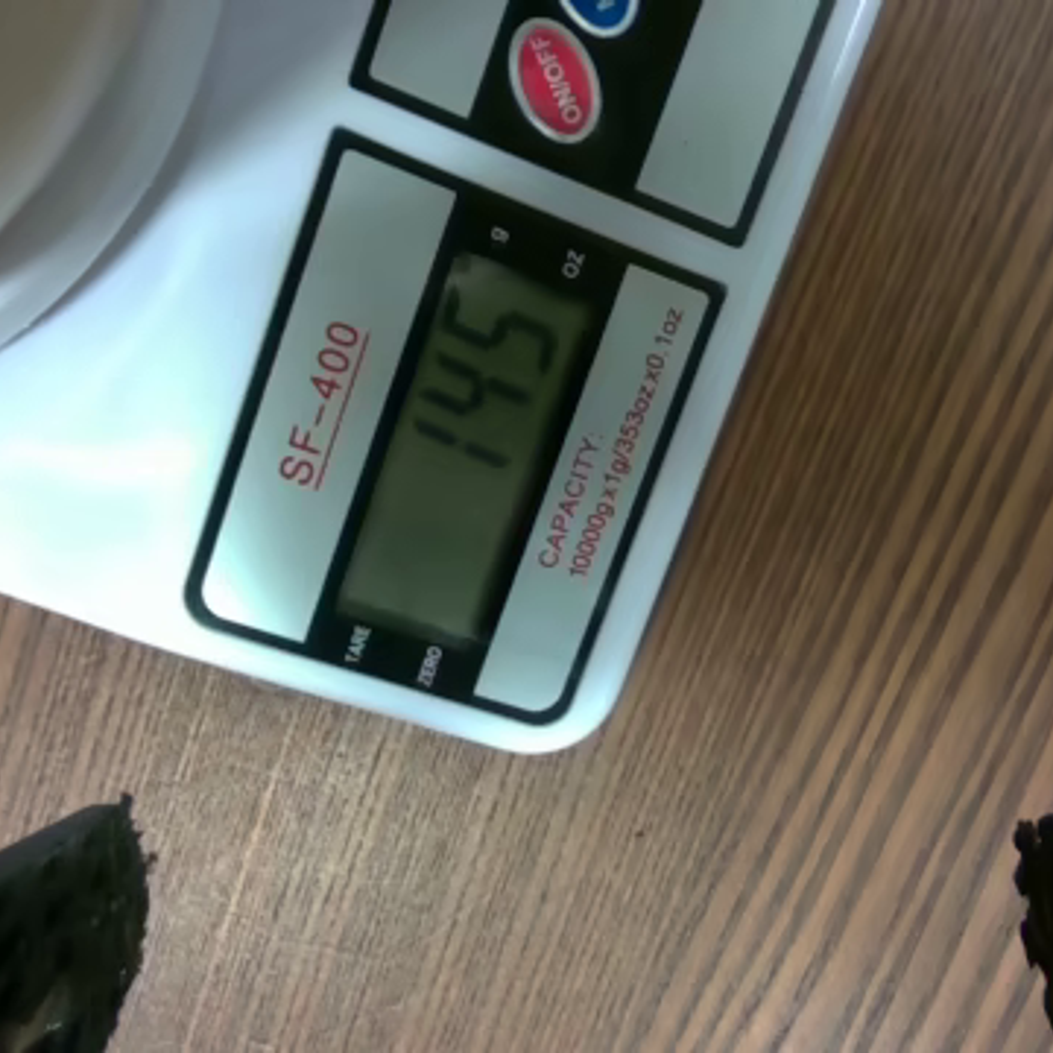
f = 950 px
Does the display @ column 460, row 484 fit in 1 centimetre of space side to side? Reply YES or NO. NO
